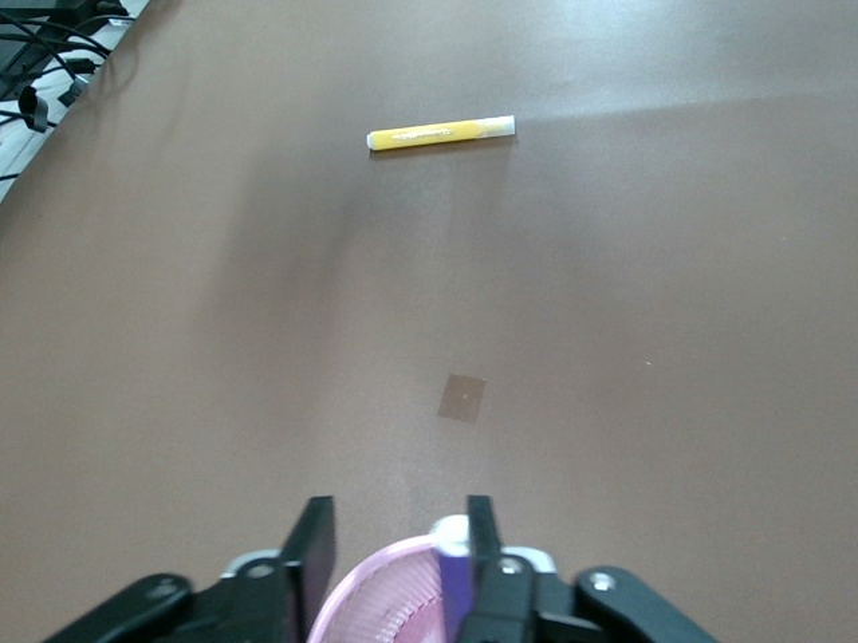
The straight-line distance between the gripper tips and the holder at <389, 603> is 52mm.
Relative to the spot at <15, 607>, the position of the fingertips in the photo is higher.
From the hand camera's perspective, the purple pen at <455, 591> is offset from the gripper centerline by 25mm down.
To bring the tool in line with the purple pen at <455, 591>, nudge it right.
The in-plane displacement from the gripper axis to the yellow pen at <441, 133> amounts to 17mm to the right and 209mm up.
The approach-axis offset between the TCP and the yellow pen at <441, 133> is 321mm.
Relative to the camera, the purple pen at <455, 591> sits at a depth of 170mm.
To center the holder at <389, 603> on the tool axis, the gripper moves 6mm to the left and 44mm down.
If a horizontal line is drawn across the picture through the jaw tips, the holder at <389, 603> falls below it.
